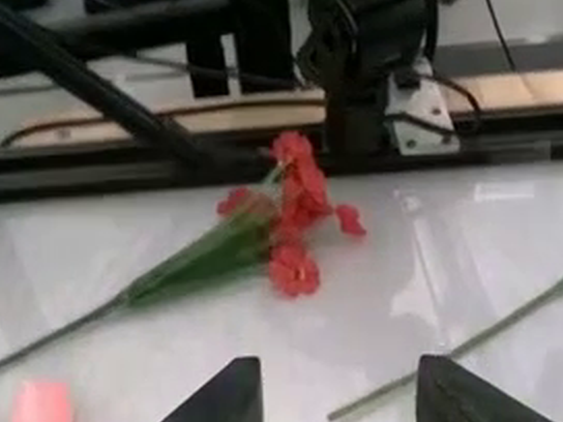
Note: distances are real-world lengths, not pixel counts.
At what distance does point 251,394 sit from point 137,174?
20.96 inches

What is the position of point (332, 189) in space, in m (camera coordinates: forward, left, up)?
(0.579, -0.043, 0.017)

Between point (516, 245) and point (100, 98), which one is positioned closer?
point (516, 245)

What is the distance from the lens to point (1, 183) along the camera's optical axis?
61.3cm

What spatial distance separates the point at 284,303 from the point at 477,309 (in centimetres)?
13.1

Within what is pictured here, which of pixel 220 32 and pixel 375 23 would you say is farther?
pixel 220 32

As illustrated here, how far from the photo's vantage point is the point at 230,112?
27.10 inches

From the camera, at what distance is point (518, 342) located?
416mm

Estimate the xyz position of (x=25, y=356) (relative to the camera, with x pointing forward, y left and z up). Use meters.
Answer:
(0.447, 0.175, -0.100)

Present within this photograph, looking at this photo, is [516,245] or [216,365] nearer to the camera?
[216,365]

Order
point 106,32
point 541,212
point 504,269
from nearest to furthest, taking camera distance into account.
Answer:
point 504,269
point 541,212
point 106,32

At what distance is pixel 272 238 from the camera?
19.71 inches

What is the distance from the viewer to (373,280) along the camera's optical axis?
47.8 cm

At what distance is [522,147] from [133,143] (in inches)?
13.68

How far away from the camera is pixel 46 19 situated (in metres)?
0.789

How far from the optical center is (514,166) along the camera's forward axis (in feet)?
1.912

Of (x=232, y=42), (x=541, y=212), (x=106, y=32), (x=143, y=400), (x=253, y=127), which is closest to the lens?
(x=143, y=400)

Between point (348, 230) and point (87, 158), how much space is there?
272 mm

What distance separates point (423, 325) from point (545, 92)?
1.185 feet

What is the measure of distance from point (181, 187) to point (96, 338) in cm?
18.5

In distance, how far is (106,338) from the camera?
0.455m

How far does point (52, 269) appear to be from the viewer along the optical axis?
1.721 ft

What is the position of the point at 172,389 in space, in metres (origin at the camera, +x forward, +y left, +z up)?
(0.410, 0.068, -0.113)
